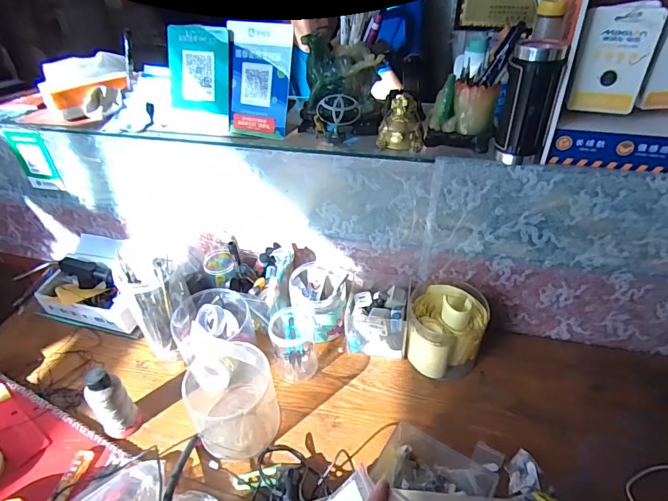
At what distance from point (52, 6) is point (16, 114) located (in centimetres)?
109.1

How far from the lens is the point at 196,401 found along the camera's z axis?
71.8 cm

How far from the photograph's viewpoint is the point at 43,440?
25.33 inches

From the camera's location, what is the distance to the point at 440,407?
2.242 ft

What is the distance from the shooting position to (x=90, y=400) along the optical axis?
610 mm

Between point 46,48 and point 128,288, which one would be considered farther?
point 46,48

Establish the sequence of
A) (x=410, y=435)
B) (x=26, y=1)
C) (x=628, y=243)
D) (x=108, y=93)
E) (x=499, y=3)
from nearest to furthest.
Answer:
1. (x=410, y=435)
2. (x=628, y=243)
3. (x=108, y=93)
4. (x=26, y=1)
5. (x=499, y=3)

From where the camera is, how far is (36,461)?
622mm

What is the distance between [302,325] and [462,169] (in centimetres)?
37.2

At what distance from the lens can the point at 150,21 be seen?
1.77 metres

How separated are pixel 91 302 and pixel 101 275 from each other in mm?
55

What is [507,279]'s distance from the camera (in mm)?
720

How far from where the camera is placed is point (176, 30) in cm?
70.8

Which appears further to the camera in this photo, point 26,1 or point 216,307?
point 26,1

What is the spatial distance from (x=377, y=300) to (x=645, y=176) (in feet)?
1.41

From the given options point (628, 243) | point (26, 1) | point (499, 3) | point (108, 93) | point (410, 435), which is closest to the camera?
point (410, 435)

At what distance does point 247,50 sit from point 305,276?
0.39 m

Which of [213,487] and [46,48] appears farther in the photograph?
[46,48]

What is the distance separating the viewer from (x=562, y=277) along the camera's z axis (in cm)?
69.3

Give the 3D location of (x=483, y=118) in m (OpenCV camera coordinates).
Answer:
(0.219, -0.194, 0.626)

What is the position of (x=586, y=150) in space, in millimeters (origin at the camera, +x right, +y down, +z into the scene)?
(349, -138, 591)

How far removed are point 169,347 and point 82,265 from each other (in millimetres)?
255

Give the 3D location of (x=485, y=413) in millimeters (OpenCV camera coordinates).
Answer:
(238, 256, 672)
